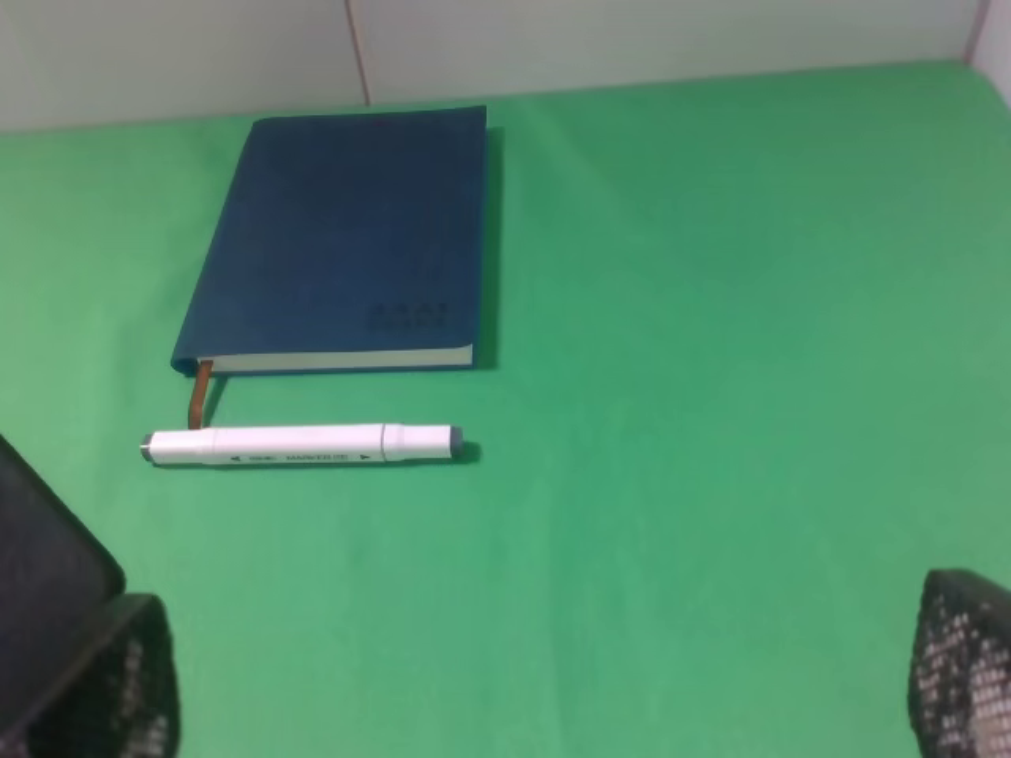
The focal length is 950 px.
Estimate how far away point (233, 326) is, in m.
0.506
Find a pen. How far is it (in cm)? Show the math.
Location: (300, 442)
Endpoints: (141, 447), (460, 441)
Span in pixels = √((460 − 141)² + (447 − 441)²) = 319 px
Physical span ≈ 15.3 cm
Distance = focal length × physical span ÷ span in pixels = 950 × 15.3 ÷ 319 = 45.6 cm
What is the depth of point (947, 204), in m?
0.554
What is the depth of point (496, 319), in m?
0.517
